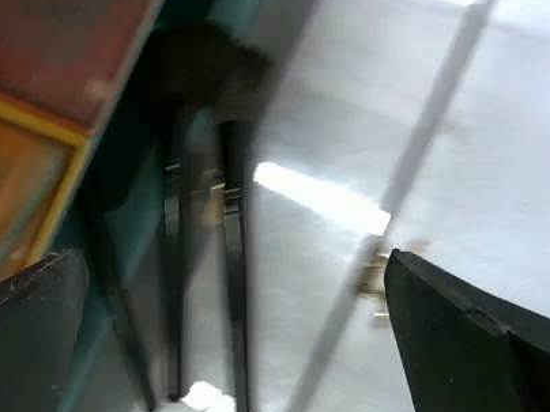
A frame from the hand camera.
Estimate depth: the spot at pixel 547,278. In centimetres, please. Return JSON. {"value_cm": 30.4}
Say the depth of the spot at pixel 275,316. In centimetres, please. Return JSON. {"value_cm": 33.9}
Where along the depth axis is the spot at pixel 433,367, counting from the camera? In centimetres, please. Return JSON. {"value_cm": 11.5}
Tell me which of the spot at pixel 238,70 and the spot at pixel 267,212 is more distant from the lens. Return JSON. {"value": "spot at pixel 267,212"}
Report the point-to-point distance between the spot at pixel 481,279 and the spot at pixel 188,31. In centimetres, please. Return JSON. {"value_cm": 21.0}
